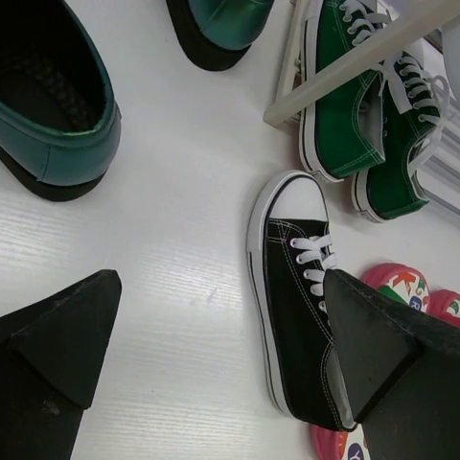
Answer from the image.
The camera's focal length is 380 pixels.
**How close are the fingertips to the dark teal-green glossy loafer at <18, 62>, distance-wise?
A. 4.4 inches B. 9.5 inches C. 2.0 inches D. 20.8 inches**
B

